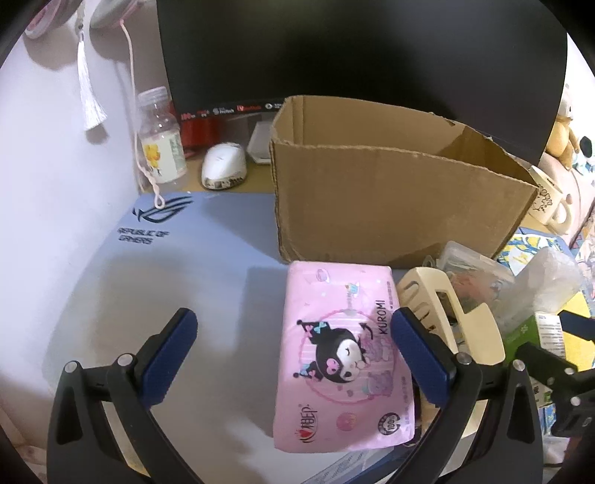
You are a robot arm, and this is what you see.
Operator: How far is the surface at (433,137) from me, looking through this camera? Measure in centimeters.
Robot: 22.5
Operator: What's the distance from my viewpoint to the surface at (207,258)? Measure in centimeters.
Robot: 19.7
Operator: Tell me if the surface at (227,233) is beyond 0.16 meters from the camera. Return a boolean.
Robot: True
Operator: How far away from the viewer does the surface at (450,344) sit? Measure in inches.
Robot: 3.5
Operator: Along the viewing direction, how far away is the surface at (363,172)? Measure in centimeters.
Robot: 11.7
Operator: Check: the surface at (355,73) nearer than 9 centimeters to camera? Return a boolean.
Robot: False
